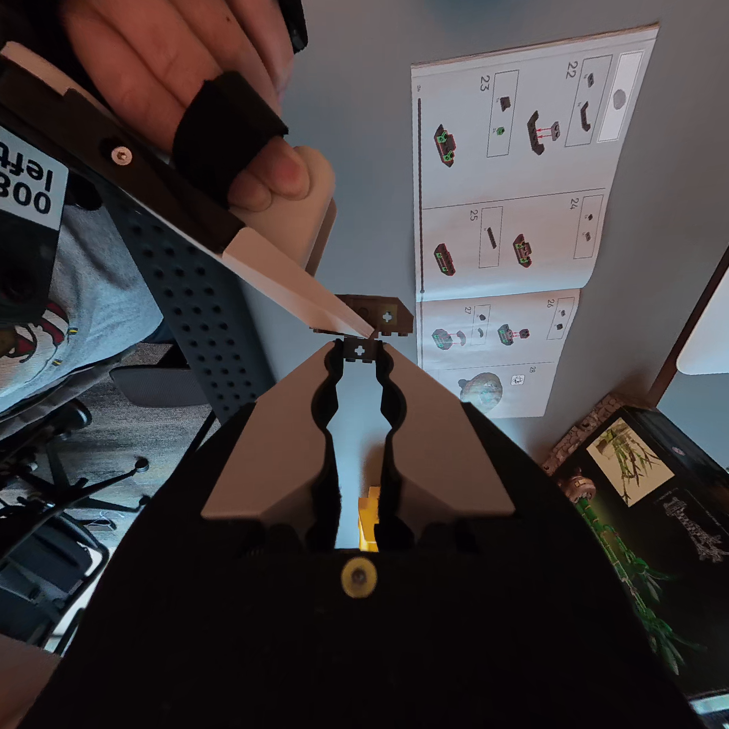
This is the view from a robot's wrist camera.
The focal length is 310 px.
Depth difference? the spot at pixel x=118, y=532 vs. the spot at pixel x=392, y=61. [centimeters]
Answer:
189.1 centimetres
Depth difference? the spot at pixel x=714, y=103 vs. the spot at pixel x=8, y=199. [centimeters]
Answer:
11.6 centimetres
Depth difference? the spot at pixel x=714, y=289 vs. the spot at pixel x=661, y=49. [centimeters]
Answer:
10.1 centimetres
